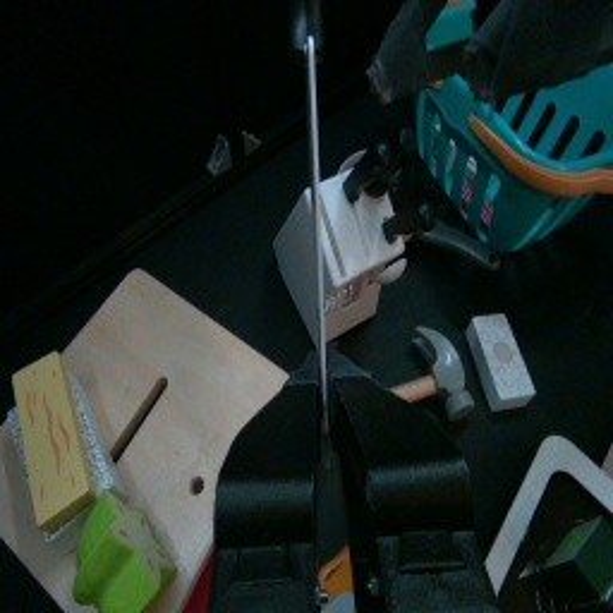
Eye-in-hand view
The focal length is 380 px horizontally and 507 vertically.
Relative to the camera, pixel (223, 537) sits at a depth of 7.0 centimeters.
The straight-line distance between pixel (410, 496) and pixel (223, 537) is 3.6 centimeters.
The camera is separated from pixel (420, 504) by 7.1 centimeters.
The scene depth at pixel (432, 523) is 7.1 centimeters.
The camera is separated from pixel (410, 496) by 7.1 centimeters.
